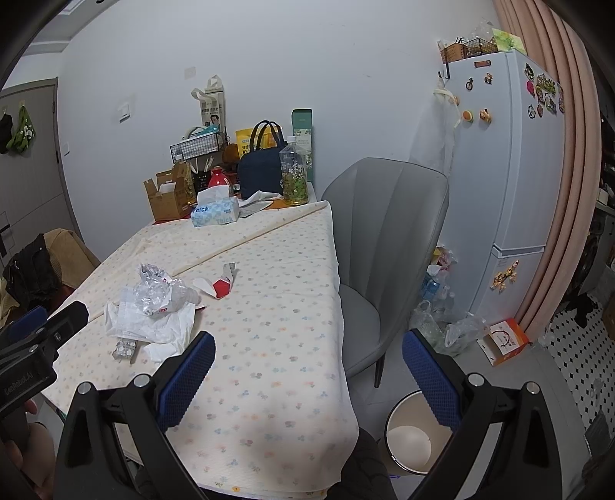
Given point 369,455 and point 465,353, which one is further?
point 465,353

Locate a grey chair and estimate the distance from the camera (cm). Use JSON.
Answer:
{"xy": [384, 239], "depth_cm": 68.8}

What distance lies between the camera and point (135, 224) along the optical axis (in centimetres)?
122.1

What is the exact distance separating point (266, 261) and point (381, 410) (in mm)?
816

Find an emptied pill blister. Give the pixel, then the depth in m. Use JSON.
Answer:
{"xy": [125, 351], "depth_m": 0.251}

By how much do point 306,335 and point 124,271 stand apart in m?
0.487

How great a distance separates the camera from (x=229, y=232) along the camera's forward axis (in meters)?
0.585

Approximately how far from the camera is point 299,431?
0.195 metres

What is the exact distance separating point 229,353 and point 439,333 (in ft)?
3.191

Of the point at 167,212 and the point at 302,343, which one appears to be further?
the point at 167,212

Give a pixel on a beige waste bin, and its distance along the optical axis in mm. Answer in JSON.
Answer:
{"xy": [411, 437], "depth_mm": 548}

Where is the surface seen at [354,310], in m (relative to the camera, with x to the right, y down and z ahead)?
(0.152, 0.151, 0.753)

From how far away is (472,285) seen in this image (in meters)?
0.942

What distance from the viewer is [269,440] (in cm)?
18.6

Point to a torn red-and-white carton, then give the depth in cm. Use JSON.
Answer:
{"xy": [221, 287], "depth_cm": 39.3}

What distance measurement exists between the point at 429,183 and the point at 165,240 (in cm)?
74.0

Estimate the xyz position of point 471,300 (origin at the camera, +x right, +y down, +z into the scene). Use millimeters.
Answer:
(805, 181, 948)

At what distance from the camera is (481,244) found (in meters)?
0.854

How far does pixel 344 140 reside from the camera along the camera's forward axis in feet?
3.385

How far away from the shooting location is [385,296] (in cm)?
67.5

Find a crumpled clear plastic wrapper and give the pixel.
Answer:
(153, 294)

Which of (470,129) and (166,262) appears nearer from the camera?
(166,262)

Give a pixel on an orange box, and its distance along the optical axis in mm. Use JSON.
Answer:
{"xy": [504, 340], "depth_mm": 861}
